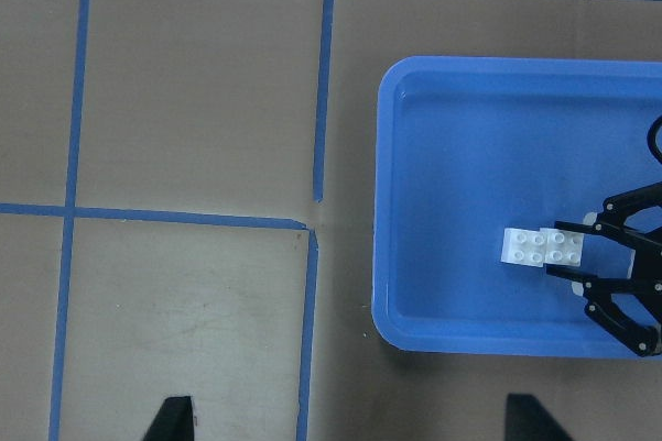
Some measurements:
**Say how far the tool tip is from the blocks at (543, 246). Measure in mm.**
365

